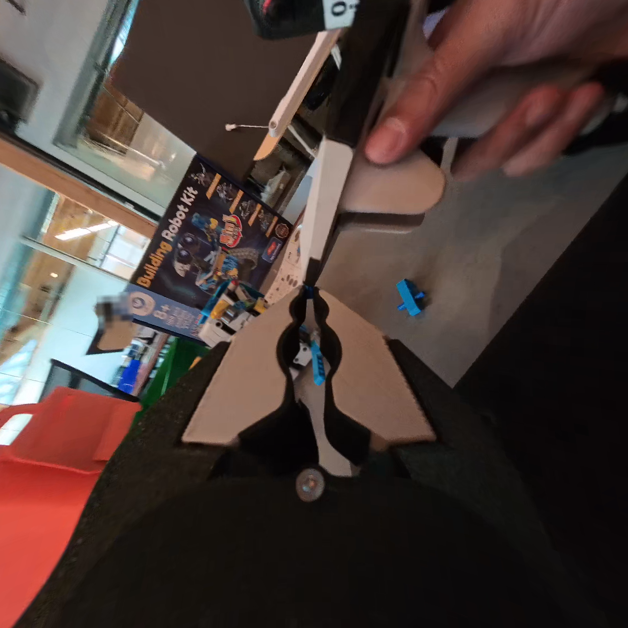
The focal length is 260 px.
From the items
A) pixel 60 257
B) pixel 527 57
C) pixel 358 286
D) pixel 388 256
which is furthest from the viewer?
pixel 60 257

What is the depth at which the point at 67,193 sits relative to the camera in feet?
6.679

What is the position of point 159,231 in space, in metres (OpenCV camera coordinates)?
(-0.276, -0.147, 0.471)

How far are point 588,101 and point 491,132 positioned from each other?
0.110 ft

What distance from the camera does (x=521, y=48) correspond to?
4.06 inches

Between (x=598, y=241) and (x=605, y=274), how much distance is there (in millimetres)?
20

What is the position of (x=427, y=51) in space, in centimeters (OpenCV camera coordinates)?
(5.2, -11.9, 12.0)

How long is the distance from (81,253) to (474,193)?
497.0 cm

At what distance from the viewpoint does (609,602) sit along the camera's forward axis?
0.259 feet

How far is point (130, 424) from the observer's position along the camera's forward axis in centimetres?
59.2

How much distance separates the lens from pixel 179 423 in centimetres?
6.7

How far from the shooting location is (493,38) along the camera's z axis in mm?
97

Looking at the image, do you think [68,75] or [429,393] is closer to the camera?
[429,393]

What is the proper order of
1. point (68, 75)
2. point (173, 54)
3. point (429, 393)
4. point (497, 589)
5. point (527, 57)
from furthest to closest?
1. point (68, 75)
2. point (173, 54)
3. point (527, 57)
4. point (429, 393)
5. point (497, 589)

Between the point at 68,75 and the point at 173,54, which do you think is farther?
the point at 68,75

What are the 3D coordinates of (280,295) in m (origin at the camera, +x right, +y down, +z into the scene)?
(-0.060, -0.032, 0.466)

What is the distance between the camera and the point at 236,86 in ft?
1.535

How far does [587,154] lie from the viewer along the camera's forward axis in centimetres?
15.9

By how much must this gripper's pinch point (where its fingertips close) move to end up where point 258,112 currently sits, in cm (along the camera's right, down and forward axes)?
(-10.2, -35.3, 32.7)

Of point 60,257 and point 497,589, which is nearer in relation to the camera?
point 497,589

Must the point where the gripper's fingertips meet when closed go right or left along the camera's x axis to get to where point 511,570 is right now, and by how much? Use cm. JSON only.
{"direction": "right", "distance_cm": 3.1}

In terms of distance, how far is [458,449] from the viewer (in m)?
0.062

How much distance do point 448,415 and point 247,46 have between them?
0.628m

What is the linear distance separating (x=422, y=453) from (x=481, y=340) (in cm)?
12.9

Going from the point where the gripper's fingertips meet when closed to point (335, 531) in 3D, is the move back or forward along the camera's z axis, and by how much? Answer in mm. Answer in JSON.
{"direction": "back", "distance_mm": 107}

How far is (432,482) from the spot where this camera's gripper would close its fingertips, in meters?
0.112

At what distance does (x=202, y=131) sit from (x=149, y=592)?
0.628m
